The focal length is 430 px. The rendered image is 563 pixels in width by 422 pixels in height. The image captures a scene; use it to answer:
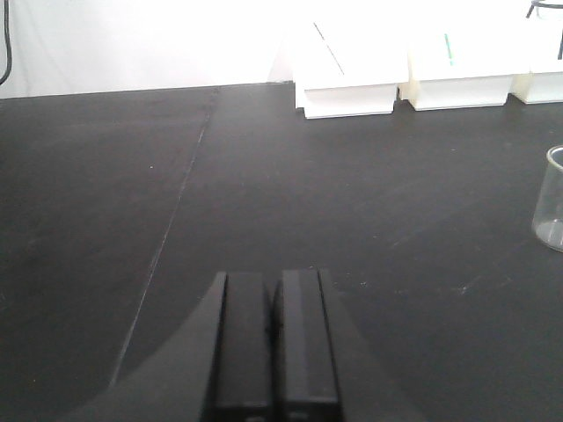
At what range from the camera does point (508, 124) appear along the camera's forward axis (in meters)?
0.574

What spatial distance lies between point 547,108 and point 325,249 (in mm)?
448

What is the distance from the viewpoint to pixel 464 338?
0.283m

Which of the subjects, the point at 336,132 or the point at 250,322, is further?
the point at 336,132

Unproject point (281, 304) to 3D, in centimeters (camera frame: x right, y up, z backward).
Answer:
(0.2, -2.5, -9.8)

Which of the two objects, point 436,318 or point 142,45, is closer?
point 436,318

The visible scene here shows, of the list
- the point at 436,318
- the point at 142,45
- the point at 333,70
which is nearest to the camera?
the point at 436,318

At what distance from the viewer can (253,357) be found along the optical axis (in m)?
0.084

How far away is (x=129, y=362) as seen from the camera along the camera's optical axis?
11.19 inches

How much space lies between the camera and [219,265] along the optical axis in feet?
1.195

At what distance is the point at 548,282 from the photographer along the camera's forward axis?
0.322 m

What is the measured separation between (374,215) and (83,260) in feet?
0.873

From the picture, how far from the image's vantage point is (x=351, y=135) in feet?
1.904

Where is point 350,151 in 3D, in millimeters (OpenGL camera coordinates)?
(98, 50, -537)

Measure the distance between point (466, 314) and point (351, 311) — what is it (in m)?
0.078

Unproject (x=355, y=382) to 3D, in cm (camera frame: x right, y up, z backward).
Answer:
(1.4, -3.2, -7.3)

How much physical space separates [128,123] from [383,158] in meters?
0.391

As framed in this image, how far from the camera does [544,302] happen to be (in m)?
0.305

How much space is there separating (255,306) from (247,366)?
1.8 cm

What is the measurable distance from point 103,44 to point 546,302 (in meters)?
0.777

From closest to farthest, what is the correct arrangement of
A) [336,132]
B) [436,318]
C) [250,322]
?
[250,322] < [436,318] < [336,132]

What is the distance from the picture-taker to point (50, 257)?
38.7 cm
